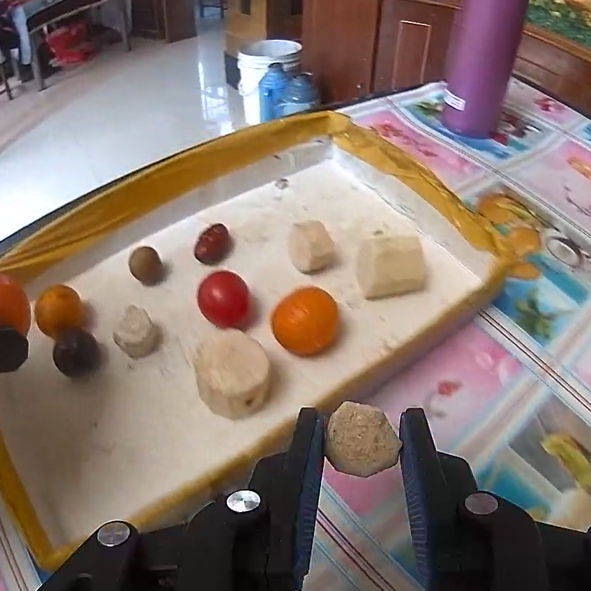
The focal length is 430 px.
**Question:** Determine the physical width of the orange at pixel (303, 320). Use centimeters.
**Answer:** 3.5

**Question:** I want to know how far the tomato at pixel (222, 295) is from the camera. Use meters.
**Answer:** 0.218

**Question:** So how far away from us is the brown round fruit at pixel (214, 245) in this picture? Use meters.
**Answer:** 0.255

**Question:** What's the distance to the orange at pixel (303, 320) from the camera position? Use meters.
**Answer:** 0.207

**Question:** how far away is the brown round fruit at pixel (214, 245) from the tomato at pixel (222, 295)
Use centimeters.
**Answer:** 5.3

